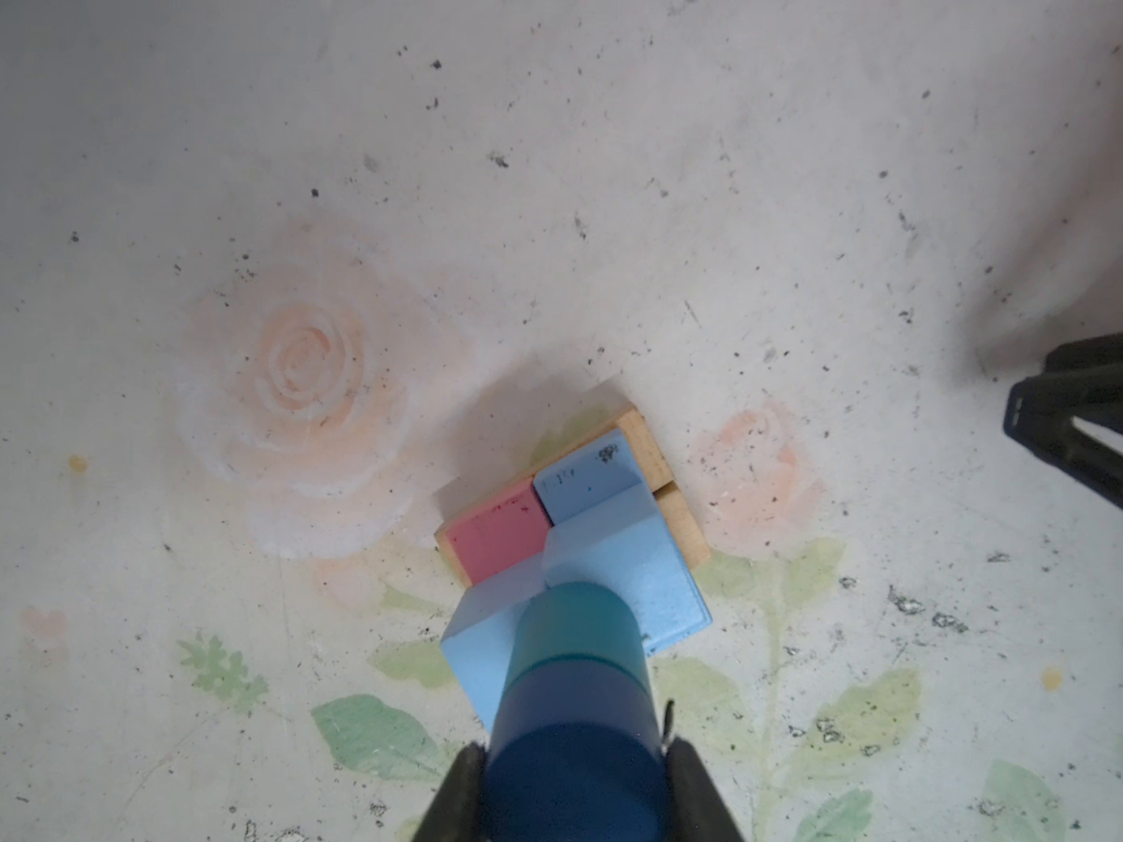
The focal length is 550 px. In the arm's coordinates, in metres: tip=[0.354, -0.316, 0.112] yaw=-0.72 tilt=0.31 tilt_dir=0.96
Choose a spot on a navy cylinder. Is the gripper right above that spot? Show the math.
Navy cylinder: pixel (576, 798)
Going straight down, the gripper lands at: (571, 784)
Offset right in the image: about 0.002 m
Offset up in the image: about 0.006 m (as if seen from straight overhead; perspective puts the point's pixel below the landing spot)
Image right, in the arm's axes = (cos(yaw), sin(yaw)) = (cos(-0.72), sin(-0.72)) = (0.752, -0.659)
Image up, in the arm's axes = (-sin(yaw), cos(yaw)) = (0.659, 0.752)
Move = offset right * image right + offset up * image up = 0.002 * (0.752, -0.659) + 0.006 * (0.659, 0.752) = (0.005, 0.003) m
New position = tip + move = (0.354, -0.316) + (0.005, 0.003) = (0.359, -0.313) m
Length of the move = sqrt(0.005^2 + 0.003^2) = 0.006 m
Lined up (within 0.02 m)? 0.006 < 0.02, so yes
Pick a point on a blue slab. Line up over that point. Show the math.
Blue slab: pixel (598, 471)
Going straight down, the gripper lands at: (571, 784)
Offset right in the image: about 0.006 m
Offset up in the image: about 0.041 m
Image right, in the arm's axes = (cos(yaw), sin(yaw)) = (cos(-0.72), sin(-0.72)) = (0.752, -0.659)
Image up, in the arm's axes = (-sin(yaw), cos(yaw)) = (0.659, 0.752)
Move = offset right * image right + offset up * image up = 0.006 * (0.752, -0.659) + 0.041 * (0.659, 0.752) = (0.032, 0.027) m
New position = tip + move = (0.354, -0.316) + (0.032, 0.027) = (0.386, -0.289) m
Length of the move = sqrt(0.032^2 + 0.027^2) = 0.042 m
Lined up to begin with (within 0.02 m)? 0.042 >= 0.02, so no
